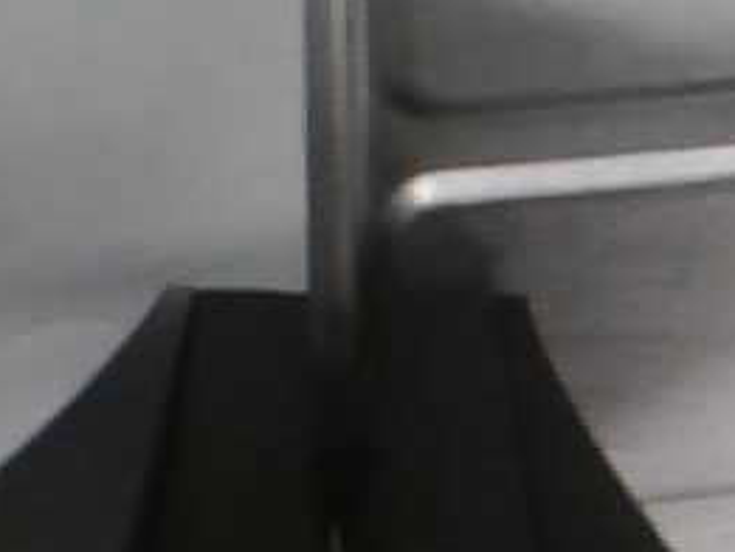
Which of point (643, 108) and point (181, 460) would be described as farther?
point (643, 108)

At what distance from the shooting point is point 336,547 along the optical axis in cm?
9.4

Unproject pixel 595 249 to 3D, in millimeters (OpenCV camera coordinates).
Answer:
(21, -3, 130)

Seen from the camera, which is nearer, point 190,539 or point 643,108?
point 190,539

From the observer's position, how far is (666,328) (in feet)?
0.459

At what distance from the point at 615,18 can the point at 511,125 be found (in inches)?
0.58

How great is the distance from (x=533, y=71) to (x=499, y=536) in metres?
0.058

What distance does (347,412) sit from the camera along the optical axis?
10.7 cm

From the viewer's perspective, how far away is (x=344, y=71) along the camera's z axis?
111 millimetres

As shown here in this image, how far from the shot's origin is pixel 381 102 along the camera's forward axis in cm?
12.4

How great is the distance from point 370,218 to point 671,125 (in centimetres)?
3.2

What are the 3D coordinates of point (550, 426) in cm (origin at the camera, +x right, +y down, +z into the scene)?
(1.3, 1.0, 10.0)

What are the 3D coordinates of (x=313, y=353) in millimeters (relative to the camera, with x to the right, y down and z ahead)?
(-4, 6, 110)

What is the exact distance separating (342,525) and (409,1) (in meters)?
0.050

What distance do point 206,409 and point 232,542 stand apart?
1.5 centimetres

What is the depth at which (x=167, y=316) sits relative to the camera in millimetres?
112

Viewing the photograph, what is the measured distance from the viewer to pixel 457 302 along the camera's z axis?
11.5 centimetres

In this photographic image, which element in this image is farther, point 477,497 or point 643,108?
point 643,108

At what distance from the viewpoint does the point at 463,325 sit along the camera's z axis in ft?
0.364

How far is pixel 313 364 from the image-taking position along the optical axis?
0.356ft

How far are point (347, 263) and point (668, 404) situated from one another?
4.8 centimetres
